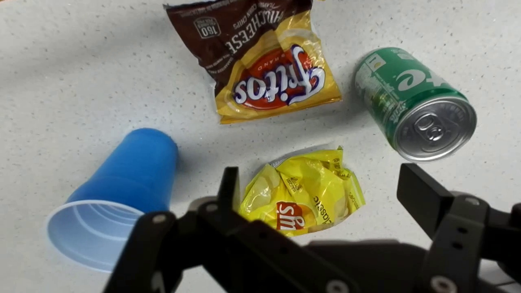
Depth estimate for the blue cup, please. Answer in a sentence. The depth is 24.8 cm.
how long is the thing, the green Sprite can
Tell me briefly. 11.2 cm or so.
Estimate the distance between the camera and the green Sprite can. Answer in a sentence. I'd estimate 20.6 cm.
